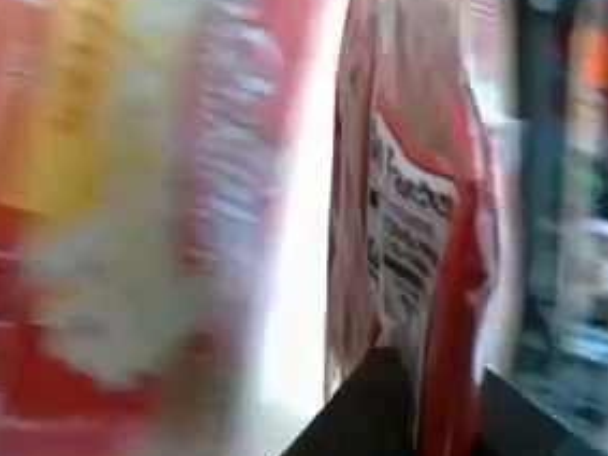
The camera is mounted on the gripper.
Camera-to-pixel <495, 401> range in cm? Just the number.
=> 8.2
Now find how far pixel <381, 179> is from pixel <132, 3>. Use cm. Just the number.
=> 6.0
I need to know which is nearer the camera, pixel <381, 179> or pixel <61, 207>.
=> pixel <381, 179>
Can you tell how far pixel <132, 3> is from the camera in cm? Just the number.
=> 12.4
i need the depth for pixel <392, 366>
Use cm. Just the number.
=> 9.3
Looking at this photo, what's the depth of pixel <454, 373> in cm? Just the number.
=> 7.9
